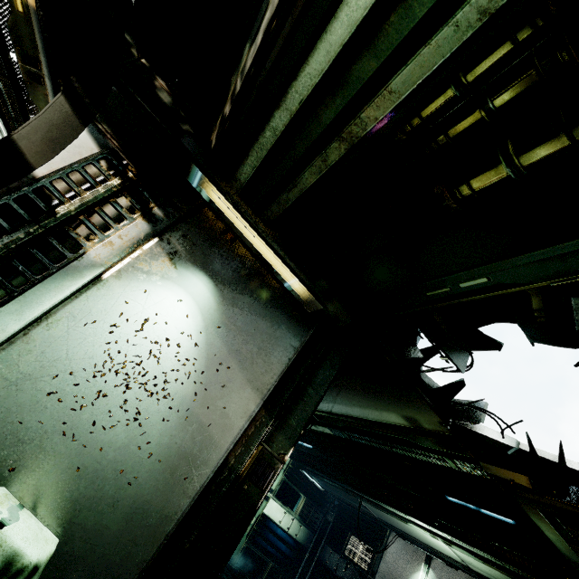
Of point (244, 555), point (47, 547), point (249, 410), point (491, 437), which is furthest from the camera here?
point (244, 555)

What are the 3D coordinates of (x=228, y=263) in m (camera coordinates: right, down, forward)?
(-0.55, -0.23, 2.62)

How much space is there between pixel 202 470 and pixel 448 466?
14.3 feet

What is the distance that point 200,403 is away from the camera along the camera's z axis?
222 centimetres

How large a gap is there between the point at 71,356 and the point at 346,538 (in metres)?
15.2

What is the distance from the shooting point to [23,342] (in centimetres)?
179

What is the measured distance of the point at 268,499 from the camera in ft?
41.6

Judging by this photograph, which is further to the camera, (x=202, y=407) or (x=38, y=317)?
(x=202, y=407)

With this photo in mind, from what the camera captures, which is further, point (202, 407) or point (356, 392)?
point (356, 392)

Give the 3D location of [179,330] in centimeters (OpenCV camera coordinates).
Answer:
(-86, 32, 227)

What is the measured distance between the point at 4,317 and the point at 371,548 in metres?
14.9

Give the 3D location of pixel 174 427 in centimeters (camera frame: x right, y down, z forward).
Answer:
(-83, 100, 209)

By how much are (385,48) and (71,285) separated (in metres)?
2.25

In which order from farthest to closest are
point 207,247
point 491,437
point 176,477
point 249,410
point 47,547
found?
point 491,437, point 207,247, point 249,410, point 176,477, point 47,547

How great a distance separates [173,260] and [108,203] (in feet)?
2.07

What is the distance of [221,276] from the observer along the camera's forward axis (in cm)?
255

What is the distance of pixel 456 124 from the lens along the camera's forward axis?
4.68 ft

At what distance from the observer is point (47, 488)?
1.69 meters

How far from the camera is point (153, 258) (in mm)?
2297

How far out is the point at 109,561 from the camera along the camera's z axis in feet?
5.75

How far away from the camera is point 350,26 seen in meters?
1.23

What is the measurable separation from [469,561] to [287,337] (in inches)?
390
